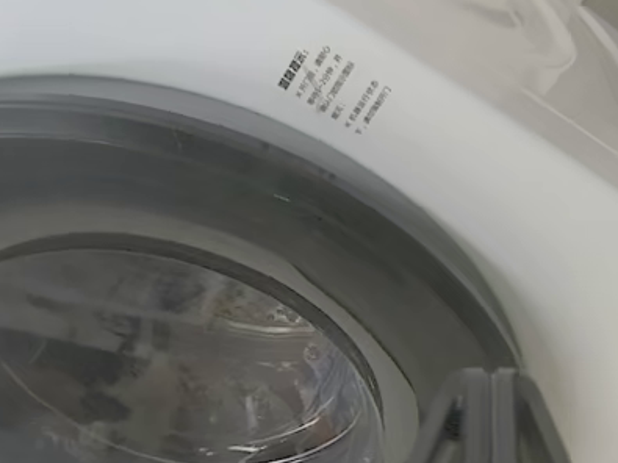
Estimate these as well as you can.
Which is the more distant of the surface at column 531, row 33 and the surface at column 293, row 68?
A. the surface at column 293, row 68
B. the surface at column 531, row 33
Answer:
B
For the surface at column 243, row 443 and the surface at column 445, row 41, which is farther from the camera?
A. the surface at column 445, row 41
B. the surface at column 243, row 443
Answer:
B
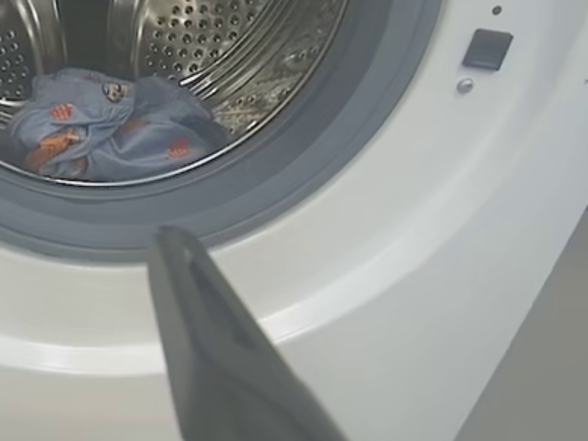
Which is the more distant of the surface at column 30, row 67 and the surface at column 433, row 378?
A. the surface at column 30, row 67
B. the surface at column 433, row 378
Answer:
A
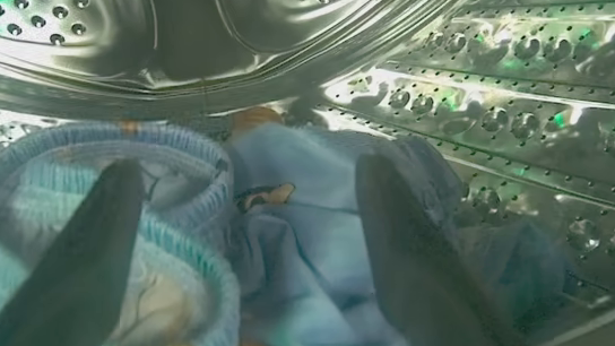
Which is the more distant of the surface at column 46, row 165 and the surface at column 415, row 250?
A. the surface at column 46, row 165
B. the surface at column 415, row 250
Answer:
A
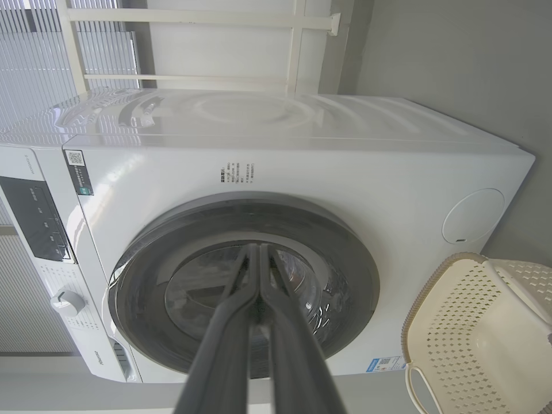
Which is the more distant of the surface at column 125, row 257 and the surface at column 449, row 321?
A. the surface at column 125, row 257
B. the surface at column 449, row 321
Answer:
B
